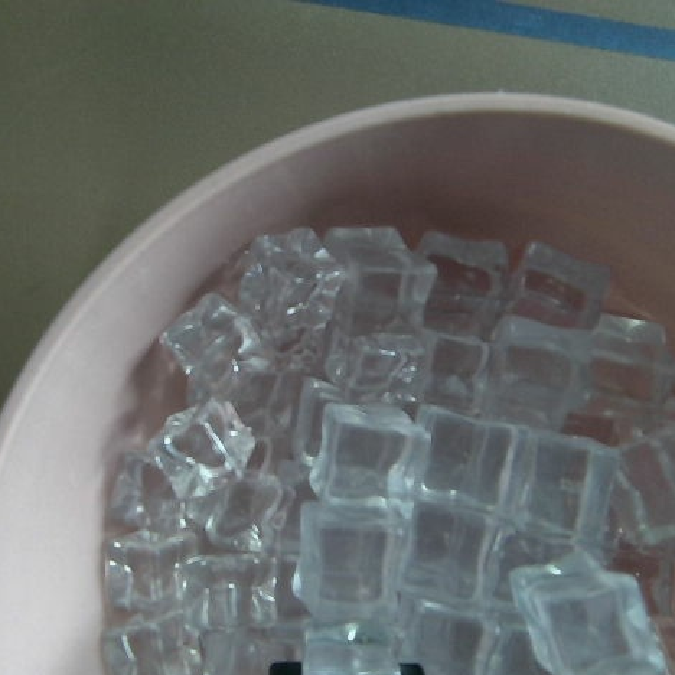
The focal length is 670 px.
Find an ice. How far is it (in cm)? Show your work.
Location: (557, 289)
Endpoints: (512, 273), (600, 303)
Span in the image = sqrt((600 - 512)^2 + (303 - 273)^2) = 93 px
Real span ≈ 2.4 cm
Distance from the camera = focal length * real span / span in the image = 670 * 2.4 / 93 = 17.3 cm
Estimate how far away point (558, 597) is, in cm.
14.8
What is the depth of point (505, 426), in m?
0.167
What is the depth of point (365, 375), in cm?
16.9
